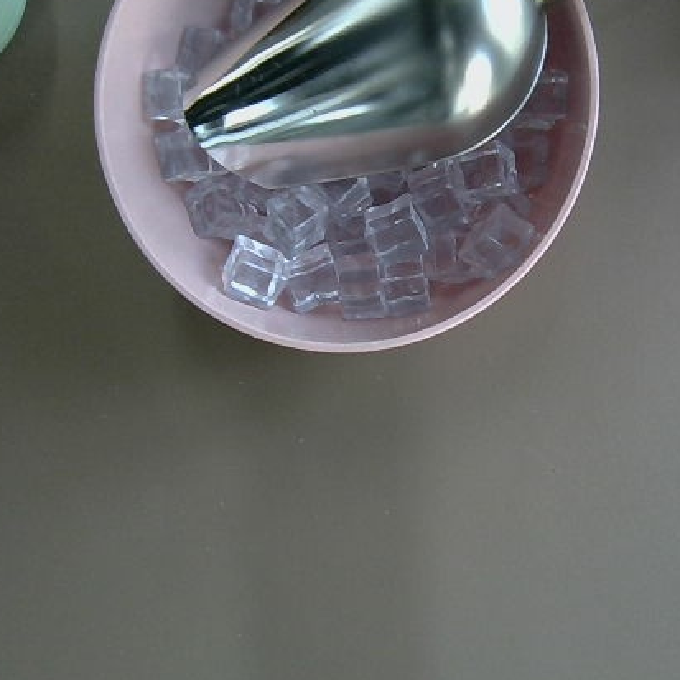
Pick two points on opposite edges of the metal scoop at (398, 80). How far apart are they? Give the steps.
True span ≈ 14.5 cm
Endpoints: (196, 80), (534, 80)
Apparent span = 534 − 196 = 338 px
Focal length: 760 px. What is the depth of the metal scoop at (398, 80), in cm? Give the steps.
Depth = focal length × true span ÷ apparent span = 760 × 14.5 ÷ 338 = 32.6 cm
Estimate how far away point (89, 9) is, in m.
0.409
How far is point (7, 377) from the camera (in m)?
0.413
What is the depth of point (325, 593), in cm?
40.5
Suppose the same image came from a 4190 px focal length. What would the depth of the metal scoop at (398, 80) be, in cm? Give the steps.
Depth = focal length × true span ÷ apparent span = 4190 × 14.5 ÷ 338 = 179.7 cm
